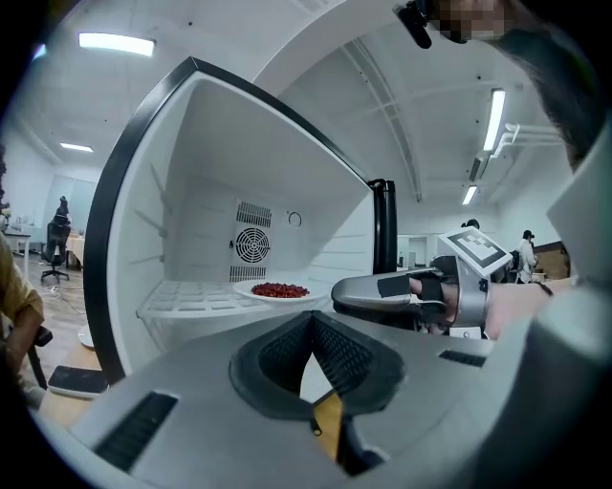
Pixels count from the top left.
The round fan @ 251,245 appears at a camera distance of 322 millimeters.
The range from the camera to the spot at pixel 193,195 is 234 millimeters.
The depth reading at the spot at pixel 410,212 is 4802 millimeters.
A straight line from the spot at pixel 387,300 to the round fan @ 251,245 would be 292 millimeters long.
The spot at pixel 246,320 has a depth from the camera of 138 millimeters.
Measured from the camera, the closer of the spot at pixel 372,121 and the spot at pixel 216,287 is the spot at pixel 216,287.
